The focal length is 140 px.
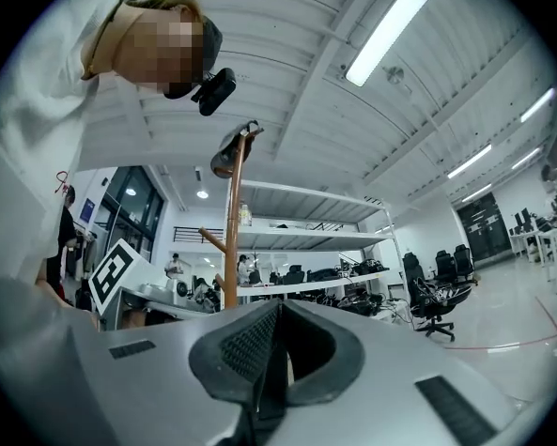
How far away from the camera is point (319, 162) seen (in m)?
2.287

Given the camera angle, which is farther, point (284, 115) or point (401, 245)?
point (401, 245)

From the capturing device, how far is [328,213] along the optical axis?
1.748 metres

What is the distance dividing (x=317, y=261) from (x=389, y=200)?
10.141 feet

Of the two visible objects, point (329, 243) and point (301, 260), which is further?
point (301, 260)

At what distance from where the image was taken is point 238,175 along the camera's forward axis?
0.455 m

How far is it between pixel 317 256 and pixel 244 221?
14.588ft

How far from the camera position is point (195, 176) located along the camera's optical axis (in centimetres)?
452.3

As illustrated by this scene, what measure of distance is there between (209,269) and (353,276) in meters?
5.793

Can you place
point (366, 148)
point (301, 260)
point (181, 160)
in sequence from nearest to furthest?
1. point (181, 160)
2. point (366, 148)
3. point (301, 260)

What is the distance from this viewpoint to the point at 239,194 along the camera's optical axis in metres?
0.431

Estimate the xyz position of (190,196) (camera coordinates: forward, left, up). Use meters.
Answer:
(5.603, 3.855, 1.171)

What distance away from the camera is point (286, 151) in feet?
6.648

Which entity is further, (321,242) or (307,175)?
(307,175)

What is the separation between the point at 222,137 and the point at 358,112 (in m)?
1.832

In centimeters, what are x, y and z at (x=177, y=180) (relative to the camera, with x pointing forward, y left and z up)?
(458.9, 380.0, 161.1)

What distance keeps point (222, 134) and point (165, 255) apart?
5685 mm

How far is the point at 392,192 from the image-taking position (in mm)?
3018

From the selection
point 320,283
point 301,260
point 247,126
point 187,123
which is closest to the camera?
point 247,126

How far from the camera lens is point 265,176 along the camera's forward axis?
2.398 metres

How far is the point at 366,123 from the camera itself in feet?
5.071

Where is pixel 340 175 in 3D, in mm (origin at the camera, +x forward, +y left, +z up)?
(2509, -1176, 921)

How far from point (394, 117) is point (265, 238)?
2363 mm
